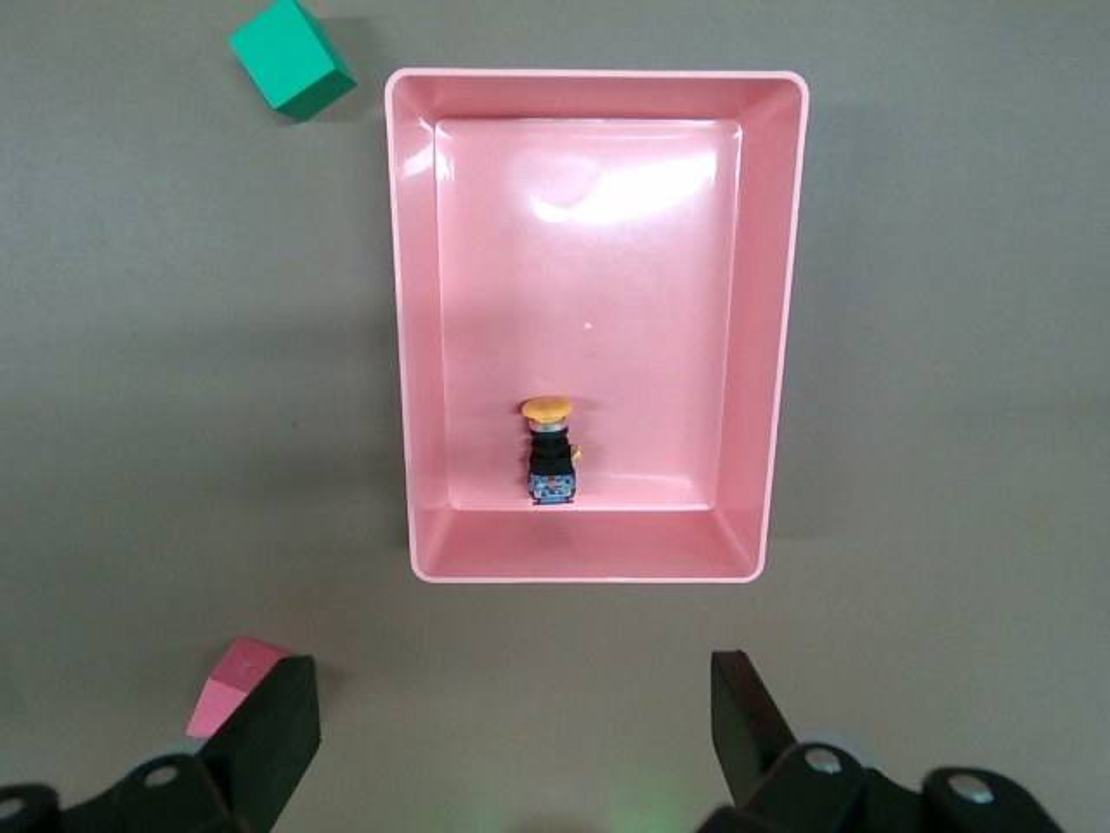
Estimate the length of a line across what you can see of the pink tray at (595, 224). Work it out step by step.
Real size ~ 32.5 cm
Edge pixels: (597, 72), (597, 580)
Apparent size = 580 - 72 = 508 px
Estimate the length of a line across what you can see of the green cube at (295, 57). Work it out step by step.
Real size ~ 5.3 cm
Edge pixels: (257, 83), (326, 37)
Apparent size = sqrt((326 - 257)**2 + (83 - 37)**2) = 83 px
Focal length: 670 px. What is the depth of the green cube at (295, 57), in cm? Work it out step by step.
Distance = focal length * real size / apparent size = 670 * 5.3 / 83 = 42.8 cm
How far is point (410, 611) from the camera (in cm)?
58.1
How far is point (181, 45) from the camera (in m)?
0.459
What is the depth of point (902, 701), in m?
0.610
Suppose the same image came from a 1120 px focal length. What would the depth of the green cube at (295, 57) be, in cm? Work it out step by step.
Distance = focal length * real size / apparent size = 1120 * 5.3 / 83 = 71.5 cm
